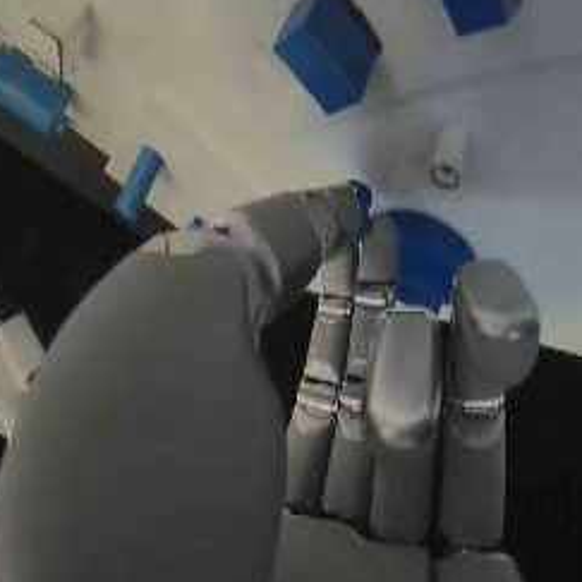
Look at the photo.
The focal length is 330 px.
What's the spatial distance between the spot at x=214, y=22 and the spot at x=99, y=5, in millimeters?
60mm
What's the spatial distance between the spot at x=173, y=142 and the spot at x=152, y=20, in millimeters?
84mm
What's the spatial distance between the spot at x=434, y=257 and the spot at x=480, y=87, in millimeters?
83mm
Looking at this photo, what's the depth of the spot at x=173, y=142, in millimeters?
184mm
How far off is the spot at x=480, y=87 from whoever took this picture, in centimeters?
7.5cm
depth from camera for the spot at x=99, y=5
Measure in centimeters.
10.3cm
